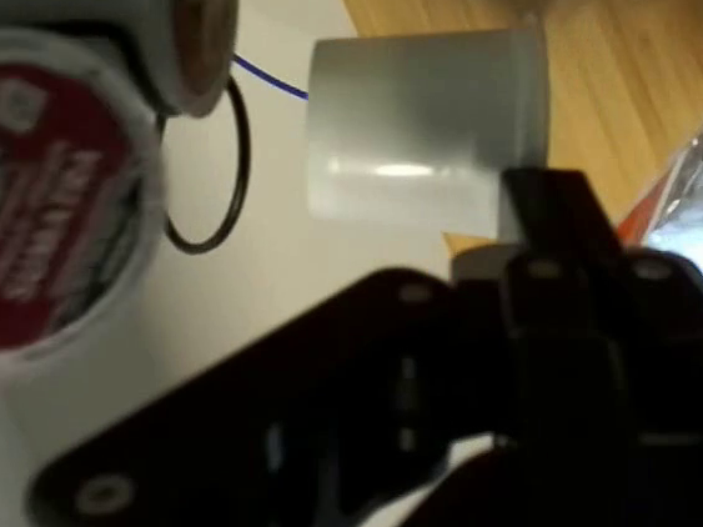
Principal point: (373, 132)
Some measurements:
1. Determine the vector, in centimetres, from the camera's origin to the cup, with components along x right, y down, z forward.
(0.8, -0.1, 17.7)
